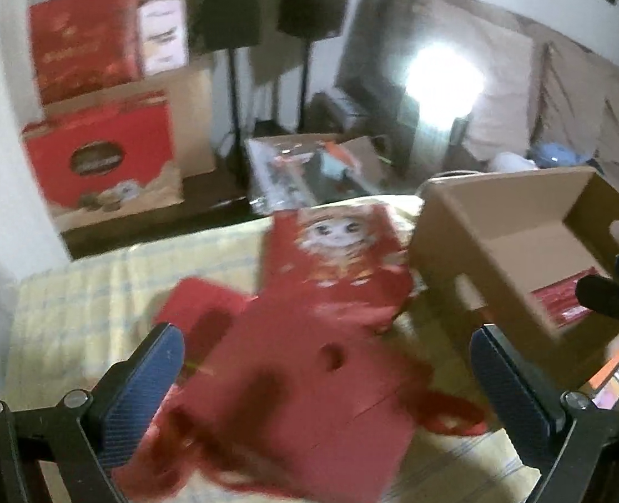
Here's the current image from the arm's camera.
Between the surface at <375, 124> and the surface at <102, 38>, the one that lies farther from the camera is the surface at <375, 124>.
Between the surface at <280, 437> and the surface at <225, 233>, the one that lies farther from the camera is the surface at <225, 233>.
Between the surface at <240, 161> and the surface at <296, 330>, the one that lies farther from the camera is the surface at <240, 161>.
